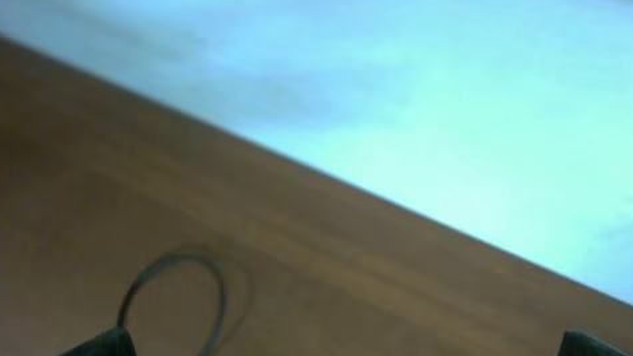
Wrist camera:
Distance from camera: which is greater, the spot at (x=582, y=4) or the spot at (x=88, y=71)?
The spot at (x=88, y=71)
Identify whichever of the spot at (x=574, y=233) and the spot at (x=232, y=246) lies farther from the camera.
The spot at (x=232, y=246)
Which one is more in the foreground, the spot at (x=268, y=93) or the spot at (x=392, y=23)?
The spot at (x=392, y=23)
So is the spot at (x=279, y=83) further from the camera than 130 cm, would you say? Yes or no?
No
